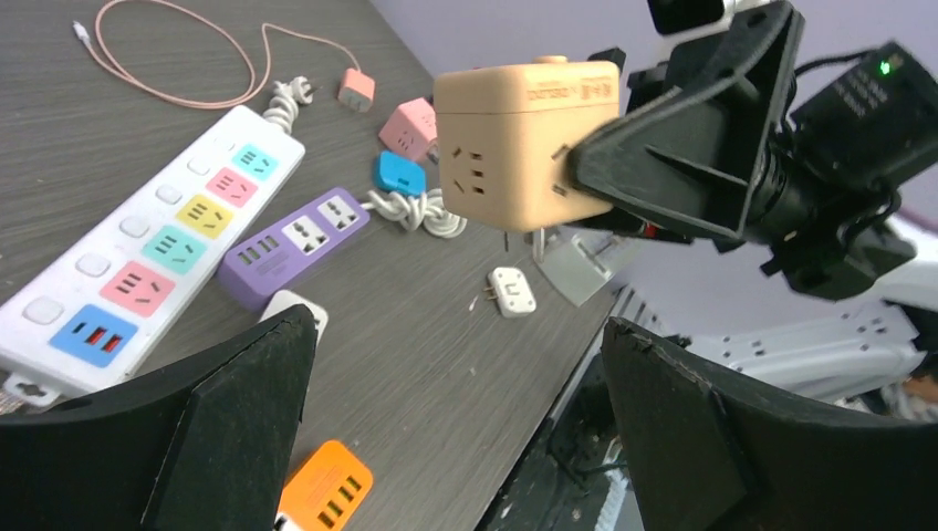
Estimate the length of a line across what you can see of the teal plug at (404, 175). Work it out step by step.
Physical size ~ 7.0 cm
Edges: (374, 168), (426, 181)
Size in the image = sqrt((426 - 374)**2 + (181 - 168)**2) = 54 px
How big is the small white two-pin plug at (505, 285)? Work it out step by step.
Physical size ~ 7.0 cm
Edges: (497, 266), (520, 317)
Size in the image = sqrt((520 - 497)**2 + (317 - 266)**2) = 56 px
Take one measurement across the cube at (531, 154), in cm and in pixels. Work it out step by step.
Physical size ~ 5.4 cm
Edges: (524, 65), (537, 229)
Size in the image = sqrt((537 - 524)**2 + (229 - 65)**2) = 165 px
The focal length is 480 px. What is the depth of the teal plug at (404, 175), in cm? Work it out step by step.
Depth = focal length * physical size / size in the image = 480 * 7.0 / 54 = 62.2 cm
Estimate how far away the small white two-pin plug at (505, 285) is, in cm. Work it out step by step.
Depth = focal length * physical size / size in the image = 480 * 7.0 / 56 = 60.0 cm
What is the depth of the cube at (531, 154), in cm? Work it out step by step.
Depth = focal length * physical size / size in the image = 480 * 5.4 / 165 = 15.7 cm
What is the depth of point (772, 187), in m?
0.251
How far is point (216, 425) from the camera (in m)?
0.088
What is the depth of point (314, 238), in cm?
44.4
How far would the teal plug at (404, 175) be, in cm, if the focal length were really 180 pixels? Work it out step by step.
Depth = focal length * physical size / size in the image = 180 * 7.0 / 54 = 23.3 cm
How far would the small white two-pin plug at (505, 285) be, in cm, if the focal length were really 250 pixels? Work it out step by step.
Depth = focal length * physical size / size in the image = 250 * 7.0 / 56 = 31.2 cm
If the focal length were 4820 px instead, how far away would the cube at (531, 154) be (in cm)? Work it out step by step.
Depth = focal length * physical size / size in the image = 4820 * 5.4 / 165 = 157.7 cm
